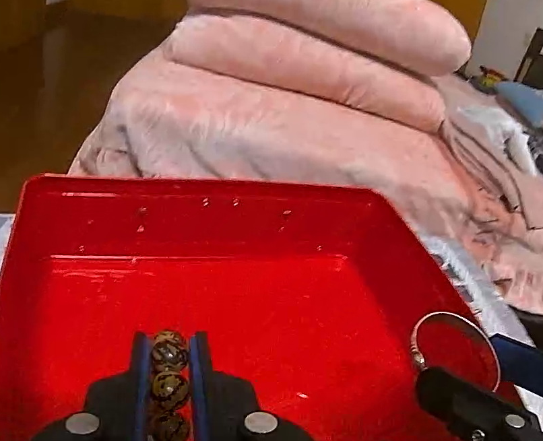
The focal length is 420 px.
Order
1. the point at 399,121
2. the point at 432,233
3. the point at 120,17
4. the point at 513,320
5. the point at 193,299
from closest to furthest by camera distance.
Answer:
the point at 193,299 < the point at 513,320 < the point at 432,233 < the point at 399,121 < the point at 120,17

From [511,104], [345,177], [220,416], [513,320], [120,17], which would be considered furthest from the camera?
[120,17]

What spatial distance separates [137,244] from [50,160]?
3.716 feet

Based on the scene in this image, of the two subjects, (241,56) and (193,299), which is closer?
(193,299)

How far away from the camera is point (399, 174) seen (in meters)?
0.717

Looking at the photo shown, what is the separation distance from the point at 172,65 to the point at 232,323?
0.670 m

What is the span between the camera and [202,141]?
0.650 m

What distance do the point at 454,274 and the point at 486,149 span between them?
607 millimetres

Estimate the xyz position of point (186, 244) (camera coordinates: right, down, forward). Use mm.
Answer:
(-58, 16, 279)

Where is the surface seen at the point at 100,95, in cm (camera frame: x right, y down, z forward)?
(-74.1, -57.4, 168.4)

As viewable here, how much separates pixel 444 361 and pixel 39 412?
0.237m

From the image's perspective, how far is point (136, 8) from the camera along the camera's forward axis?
3.175 meters

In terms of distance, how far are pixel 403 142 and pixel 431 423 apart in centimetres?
67.5

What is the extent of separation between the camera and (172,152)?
0.654 meters

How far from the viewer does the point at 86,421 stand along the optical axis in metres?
0.067

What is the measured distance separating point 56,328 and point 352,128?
2.276ft

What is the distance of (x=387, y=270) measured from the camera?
0.982ft

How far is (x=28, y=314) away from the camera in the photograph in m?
0.193

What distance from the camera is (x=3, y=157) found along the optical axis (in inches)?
44.39

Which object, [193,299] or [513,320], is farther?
[513,320]

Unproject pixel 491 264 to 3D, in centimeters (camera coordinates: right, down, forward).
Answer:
(47.6, 8.6, 79.1)

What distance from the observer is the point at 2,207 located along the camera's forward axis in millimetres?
961
